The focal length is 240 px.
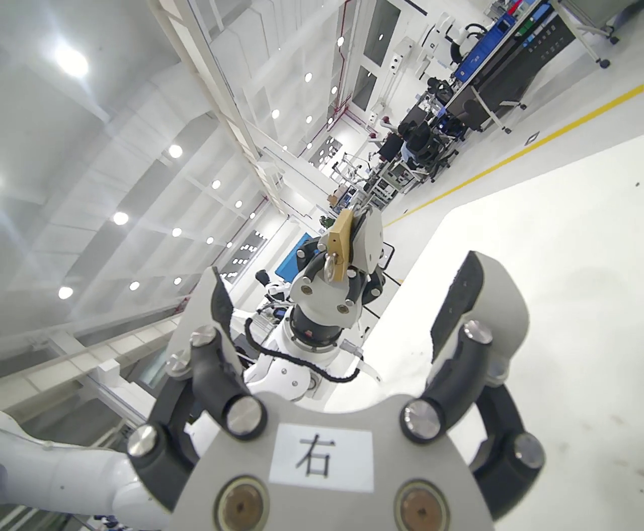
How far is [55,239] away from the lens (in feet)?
10.729

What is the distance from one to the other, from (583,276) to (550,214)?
128mm

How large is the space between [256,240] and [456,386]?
7782 mm

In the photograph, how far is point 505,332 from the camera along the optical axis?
7.7cm

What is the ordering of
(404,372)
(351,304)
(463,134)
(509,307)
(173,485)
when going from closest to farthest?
(173,485), (509,307), (351,304), (404,372), (463,134)

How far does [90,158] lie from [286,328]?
4475mm

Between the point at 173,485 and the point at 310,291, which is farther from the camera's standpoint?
the point at 310,291

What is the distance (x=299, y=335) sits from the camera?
0.278 meters

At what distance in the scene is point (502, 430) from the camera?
66 mm

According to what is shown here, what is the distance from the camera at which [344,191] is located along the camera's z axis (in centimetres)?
598.2

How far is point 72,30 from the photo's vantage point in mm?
2190

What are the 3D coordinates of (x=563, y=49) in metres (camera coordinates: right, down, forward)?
(2.278, -1.825, 2.041)

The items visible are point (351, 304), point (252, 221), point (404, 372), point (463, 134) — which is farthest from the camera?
point (252, 221)

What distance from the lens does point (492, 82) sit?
2.703 m

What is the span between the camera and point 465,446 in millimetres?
235

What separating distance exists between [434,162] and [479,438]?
196.54 inches

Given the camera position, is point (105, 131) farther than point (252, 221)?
No

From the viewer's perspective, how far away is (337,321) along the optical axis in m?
0.238

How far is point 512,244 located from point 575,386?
8.94 inches

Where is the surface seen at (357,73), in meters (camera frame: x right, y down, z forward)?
(1.046, -4.841, 6.800)

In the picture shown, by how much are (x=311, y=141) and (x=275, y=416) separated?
25.820 feet

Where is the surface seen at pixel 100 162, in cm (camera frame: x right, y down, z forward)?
(-313.2, -115.4, 327.2)

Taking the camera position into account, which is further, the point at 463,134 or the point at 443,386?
the point at 463,134
